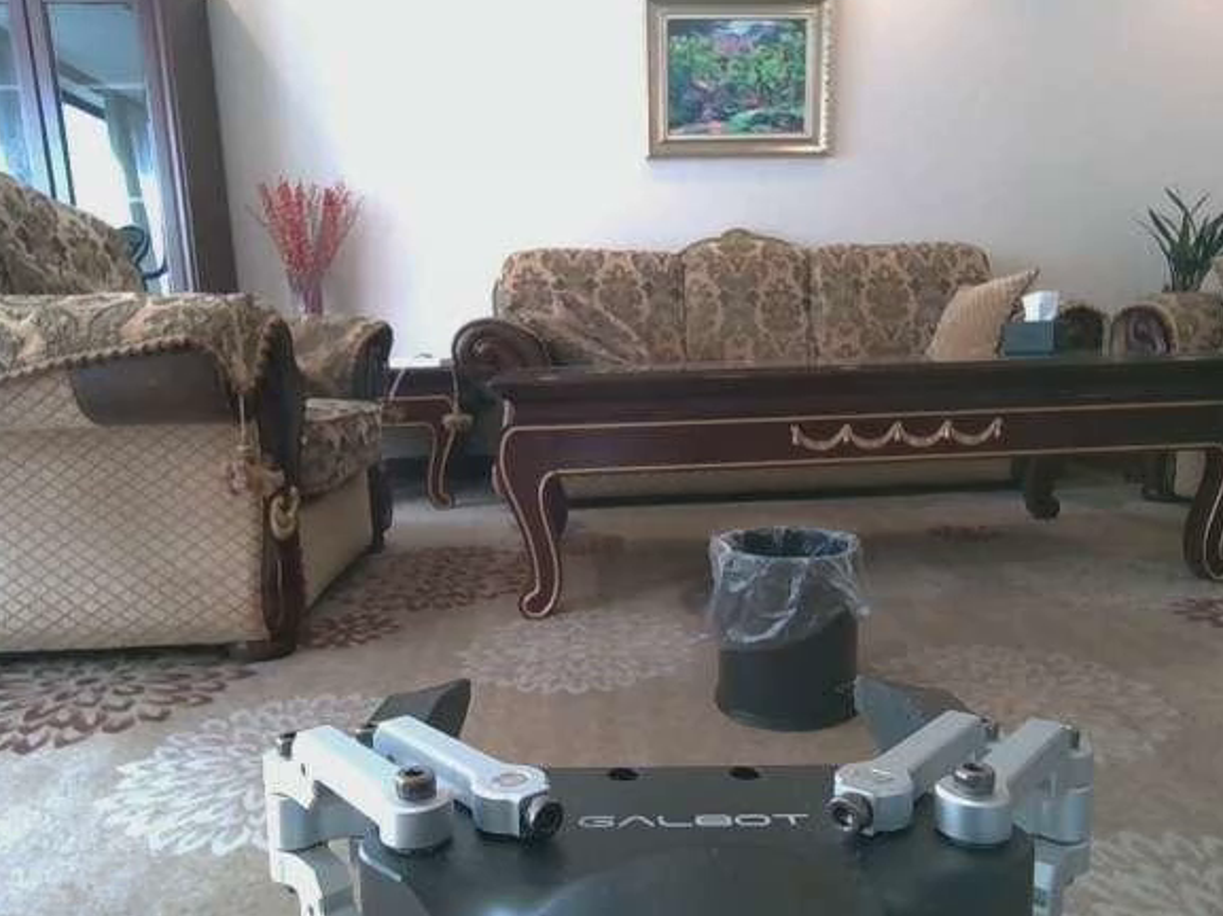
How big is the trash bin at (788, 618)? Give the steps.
Real span: about 33.1 cm
Opposite edges: (788, 529), (788, 730)
Span in the image = 730 - 529 = 201 px
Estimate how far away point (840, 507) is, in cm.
283.1
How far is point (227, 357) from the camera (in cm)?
133.1
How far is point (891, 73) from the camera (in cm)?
358.7
